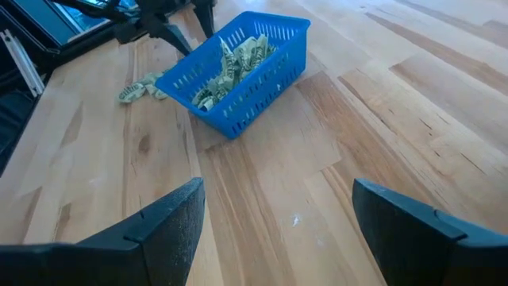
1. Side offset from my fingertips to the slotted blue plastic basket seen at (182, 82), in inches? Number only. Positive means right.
-4.1
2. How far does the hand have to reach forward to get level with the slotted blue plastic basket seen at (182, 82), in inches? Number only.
8.9
